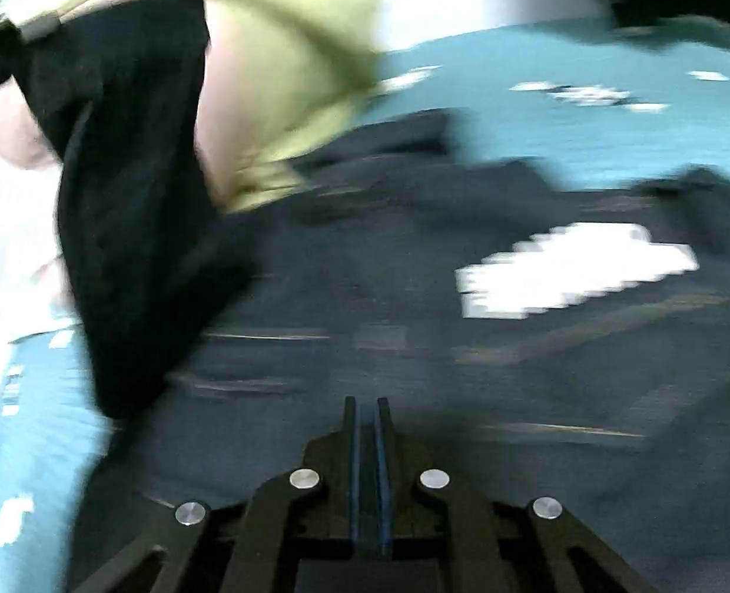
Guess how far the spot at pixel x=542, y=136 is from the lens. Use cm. 25.7
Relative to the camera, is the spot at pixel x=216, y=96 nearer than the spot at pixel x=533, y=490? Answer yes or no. no
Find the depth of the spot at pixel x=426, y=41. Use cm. 66.0
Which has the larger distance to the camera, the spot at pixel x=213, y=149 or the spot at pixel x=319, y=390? spot at pixel x=213, y=149
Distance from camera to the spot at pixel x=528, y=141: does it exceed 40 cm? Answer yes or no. no
